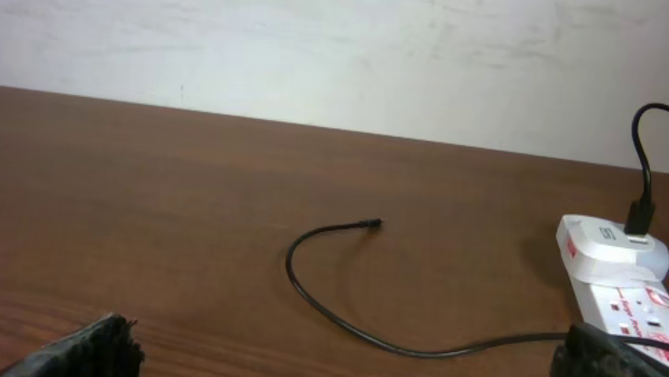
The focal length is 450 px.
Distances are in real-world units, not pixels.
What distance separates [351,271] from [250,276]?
3.26 inches

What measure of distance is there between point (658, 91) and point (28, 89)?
2.951 feet

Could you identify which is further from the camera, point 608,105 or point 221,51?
point 221,51

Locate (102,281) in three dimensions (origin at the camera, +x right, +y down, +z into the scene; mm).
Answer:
(-180, 72, 356)

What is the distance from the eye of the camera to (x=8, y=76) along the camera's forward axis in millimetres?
710

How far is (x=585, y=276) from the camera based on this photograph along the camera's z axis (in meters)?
0.333

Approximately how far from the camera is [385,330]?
32.4cm

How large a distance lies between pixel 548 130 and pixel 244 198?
39.7 cm

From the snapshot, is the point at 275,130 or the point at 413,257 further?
the point at 275,130

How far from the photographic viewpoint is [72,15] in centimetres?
63.8

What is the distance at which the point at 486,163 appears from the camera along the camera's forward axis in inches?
22.33

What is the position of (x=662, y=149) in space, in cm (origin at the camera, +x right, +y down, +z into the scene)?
(42.3, -5.0, 55.6)

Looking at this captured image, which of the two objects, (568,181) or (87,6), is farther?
(87,6)

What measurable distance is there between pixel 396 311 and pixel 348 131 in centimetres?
34.2

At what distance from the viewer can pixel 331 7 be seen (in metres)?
0.559

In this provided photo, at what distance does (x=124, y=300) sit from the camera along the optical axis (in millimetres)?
339

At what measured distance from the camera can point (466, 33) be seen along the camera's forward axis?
1.769 feet

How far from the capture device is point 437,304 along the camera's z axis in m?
0.348

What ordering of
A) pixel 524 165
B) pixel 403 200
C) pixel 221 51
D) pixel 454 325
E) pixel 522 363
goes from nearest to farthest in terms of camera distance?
1. pixel 522 363
2. pixel 454 325
3. pixel 403 200
4. pixel 524 165
5. pixel 221 51

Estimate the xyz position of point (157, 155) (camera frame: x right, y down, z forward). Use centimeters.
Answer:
(-21.2, -4.0, 54.4)

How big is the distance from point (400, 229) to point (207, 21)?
0.391 m

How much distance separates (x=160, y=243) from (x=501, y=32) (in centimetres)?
44.6

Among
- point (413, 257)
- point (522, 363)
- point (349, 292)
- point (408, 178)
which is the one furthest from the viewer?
point (408, 178)
